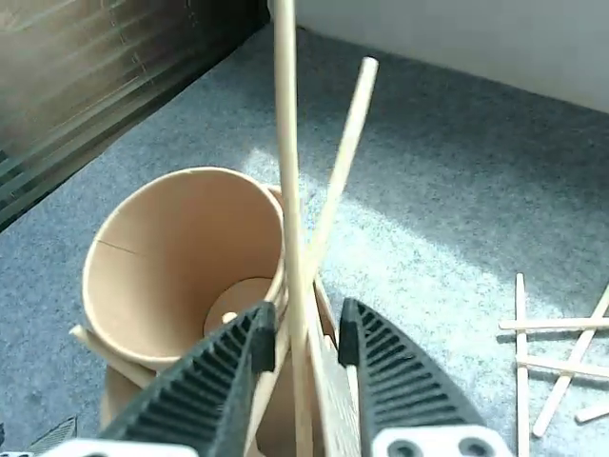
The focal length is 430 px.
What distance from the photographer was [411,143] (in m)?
0.390

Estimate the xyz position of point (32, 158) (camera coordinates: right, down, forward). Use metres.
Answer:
(-0.315, -0.080, 0.482)

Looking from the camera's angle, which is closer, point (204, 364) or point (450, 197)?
point (204, 364)

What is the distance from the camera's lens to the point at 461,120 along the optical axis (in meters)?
0.390

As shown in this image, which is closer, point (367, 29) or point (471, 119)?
point (471, 119)

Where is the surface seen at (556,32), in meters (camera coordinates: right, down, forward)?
(0.197, -0.160, 0.350)

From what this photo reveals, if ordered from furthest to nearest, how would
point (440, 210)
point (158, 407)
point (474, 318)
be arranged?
1. point (440, 210)
2. point (474, 318)
3. point (158, 407)

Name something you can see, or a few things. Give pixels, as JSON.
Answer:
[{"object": "paper cup", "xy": [162, 256]}]

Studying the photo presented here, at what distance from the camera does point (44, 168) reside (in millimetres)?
492

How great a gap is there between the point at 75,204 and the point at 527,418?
0.460 metres

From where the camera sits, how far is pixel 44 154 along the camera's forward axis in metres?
0.488

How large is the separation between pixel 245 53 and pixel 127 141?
7.18 inches

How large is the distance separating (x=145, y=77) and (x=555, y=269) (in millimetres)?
487

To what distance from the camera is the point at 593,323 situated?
266mm

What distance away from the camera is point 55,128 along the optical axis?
0.487m

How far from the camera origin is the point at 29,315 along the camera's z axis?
395 millimetres

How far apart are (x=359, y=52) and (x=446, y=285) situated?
302mm

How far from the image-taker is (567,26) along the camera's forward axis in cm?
33.9
